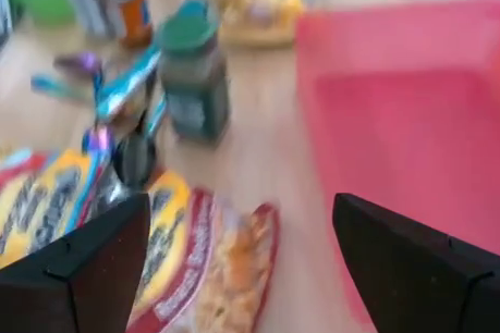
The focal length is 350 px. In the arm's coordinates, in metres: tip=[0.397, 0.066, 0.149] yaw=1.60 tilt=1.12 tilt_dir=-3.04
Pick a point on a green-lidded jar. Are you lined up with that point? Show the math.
Green-lidded jar: pixel (195, 73)
Where the gripper would land if it went straight down: (257, 325)
Error right in the image: about -0.028 m
Error up in the image: about 0.150 m
Image right, in the arm's axes = (cos(yaw), sin(yaw)) = (cos(1.60), sin(1.60)) = (-0.029, 1.000)
Image up, in the arm's axes = (-sin(yaw), cos(yaw)) = (-1.000, -0.029)
Move = error right * image right + error up * image up = -0.028 * (-0.029, 1.000) + 0.150 * (-1.000, -0.029) = (-0.149, -0.032) m
Goal = tip + move = (0.397, 0.066) + (-0.149, -0.032) = (0.248, 0.034) m
Distance to move = sqrt((-0.149)^2 + (-0.032)^2) = 0.152 m
Lined up (within 0.02 m)? 0.152 >= 0.02, so no
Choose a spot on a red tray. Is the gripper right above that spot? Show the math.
Red tray: pixel (423, 112)
Where the gripper would land if it went straight down: (257, 325)
Error right in the image: about 0.161 m
Error up in the image: about 0.174 m
Image right, in the arm's axes = (cos(yaw), sin(yaw)) = (cos(1.60), sin(1.60)) = (-0.029, 1.000)
Image up, in the arm's axes = (-sin(yaw), cos(yaw)) = (-1.000, -0.029)
Move = error right * image right + error up * image up = 0.161 * (-0.029, 1.000) + 0.174 * (-1.000, -0.029) = (-0.179, 0.156) m
Goal = tip + move = (0.397, 0.066) + (-0.179, 0.156) = (0.218, 0.222) m
Distance to move = sqrt((-0.179)^2 + 0.156^2) = 0.237 m
Lined up (within 0.02 m)? 0.237 >= 0.02, so no
